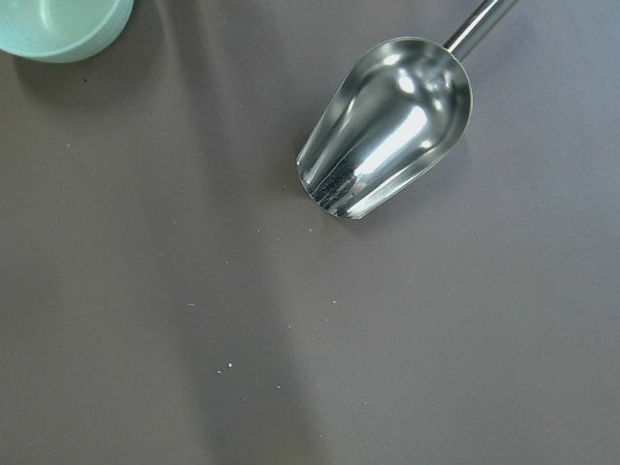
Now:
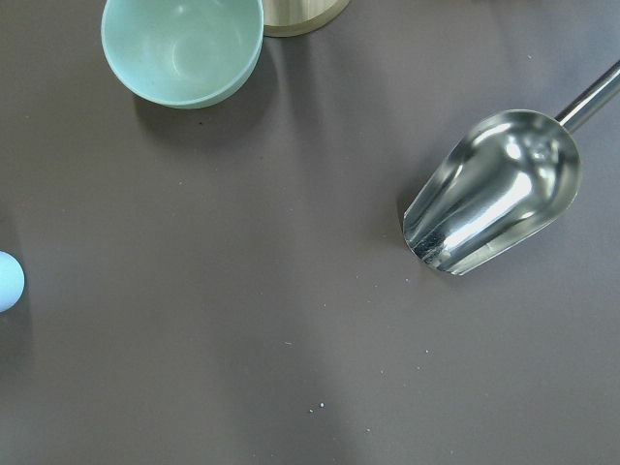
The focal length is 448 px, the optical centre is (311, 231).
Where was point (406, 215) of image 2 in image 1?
[301, 158]
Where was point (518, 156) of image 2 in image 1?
[412, 89]
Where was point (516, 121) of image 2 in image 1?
[407, 51]
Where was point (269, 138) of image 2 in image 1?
[158, 90]
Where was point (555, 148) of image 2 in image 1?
[448, 79]
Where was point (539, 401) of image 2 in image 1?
[451, 345]
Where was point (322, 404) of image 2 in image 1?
[230, 364]
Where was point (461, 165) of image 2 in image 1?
[353, 98]
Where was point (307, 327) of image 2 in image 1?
[210, 287]
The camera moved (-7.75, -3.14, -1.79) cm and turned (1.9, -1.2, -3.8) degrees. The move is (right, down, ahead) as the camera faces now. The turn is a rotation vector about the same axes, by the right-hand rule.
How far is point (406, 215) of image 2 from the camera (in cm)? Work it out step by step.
Match in image 1: (301, 158)
Lens distortion: small
Without the rotation = (301, 158) rotated by (-1.9, 1.2, 3.8) degrees = (315, 173)
Parallax in x = 315 - 406 = -91 px
Pixels from centre = 315 - 311 = 4 px
Depth = (focal length · move right - pixels from centre · move ahead) / parallax = (448 · (-7.75) - 4 · (-1.79)) / (-91) = (-3472 - (-7.16)) / (-91) = -3464.84 / (-91) = 38.1 cm
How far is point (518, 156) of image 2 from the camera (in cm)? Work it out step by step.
Match in image 1: (412, 89)
Lens distortion: small
Without the rotation = (412, 89) rotated by (-1.9, 1.2, 3.8) degrees = (430, 112)
Parallax in x = 430 - 518 = -88 px
Pixels from centre = 430 - 311 = 119 px
Depth = (focal length · move right - pixels from centre · move ahead) / parallax = (448 · (-7.75) - 119 · (-1.79)) / (-88) = (-3472 - (-213.01)) / (-88) = -3258.99 / (-88) = 37.0 cm
